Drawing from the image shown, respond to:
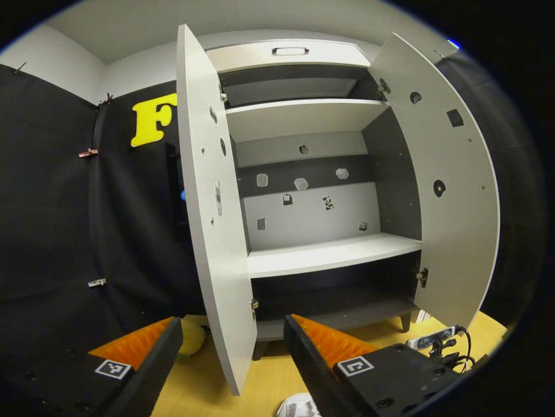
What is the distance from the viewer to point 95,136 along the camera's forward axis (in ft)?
2.522

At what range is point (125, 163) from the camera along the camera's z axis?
0.807 m

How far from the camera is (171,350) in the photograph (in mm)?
96

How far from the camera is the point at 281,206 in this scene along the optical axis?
29.11 inches

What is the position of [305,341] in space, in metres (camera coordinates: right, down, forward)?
(0.023, 0.091, 0.105)

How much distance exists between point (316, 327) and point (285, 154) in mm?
692

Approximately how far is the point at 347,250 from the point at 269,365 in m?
0.427

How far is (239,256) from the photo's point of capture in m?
0.369

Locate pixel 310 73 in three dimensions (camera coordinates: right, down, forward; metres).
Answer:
(0.141, -0.501, 0.556)

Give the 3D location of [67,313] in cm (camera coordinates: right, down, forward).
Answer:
(-78.7, 46.9, 39.4)

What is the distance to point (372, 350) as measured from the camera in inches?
3.32

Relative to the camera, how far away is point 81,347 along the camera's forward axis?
1.202 feet

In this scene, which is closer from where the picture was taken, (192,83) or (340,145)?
(192,83)

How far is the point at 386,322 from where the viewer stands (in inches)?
21.36

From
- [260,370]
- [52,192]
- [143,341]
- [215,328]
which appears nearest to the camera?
[143,341]

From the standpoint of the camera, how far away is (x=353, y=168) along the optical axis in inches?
29.75

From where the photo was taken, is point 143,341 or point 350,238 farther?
point 350,238

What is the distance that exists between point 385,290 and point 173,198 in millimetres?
938

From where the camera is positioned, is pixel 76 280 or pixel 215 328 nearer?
pixel 215 328

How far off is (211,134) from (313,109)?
36.7 centimetres

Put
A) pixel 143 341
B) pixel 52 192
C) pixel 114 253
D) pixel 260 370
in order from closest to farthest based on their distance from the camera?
pixel 143 341 → pixel 260 370 → pixel 52 192 → pixel 114 253

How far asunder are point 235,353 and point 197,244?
0.211 m

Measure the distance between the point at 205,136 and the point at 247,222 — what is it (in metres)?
0.492
